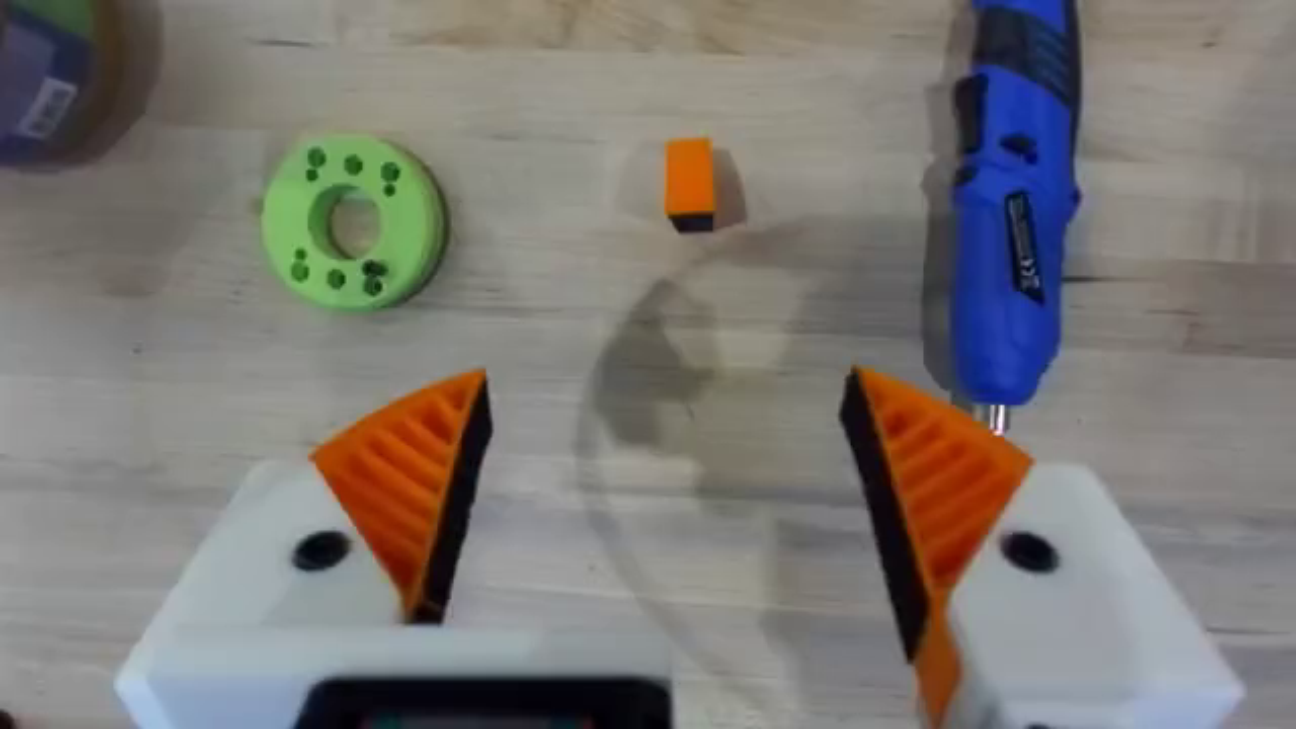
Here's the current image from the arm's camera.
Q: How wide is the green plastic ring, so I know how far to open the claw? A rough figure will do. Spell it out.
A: four inches
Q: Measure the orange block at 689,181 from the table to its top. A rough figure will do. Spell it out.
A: three inches
